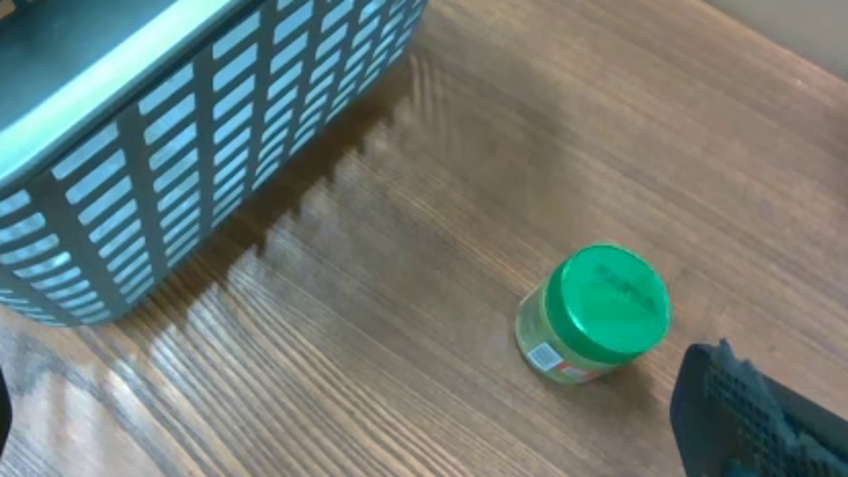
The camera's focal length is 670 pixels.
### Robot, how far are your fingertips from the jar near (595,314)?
0.319m.

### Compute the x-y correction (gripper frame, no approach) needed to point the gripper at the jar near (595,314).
Right 0.142m, down 0.177m.

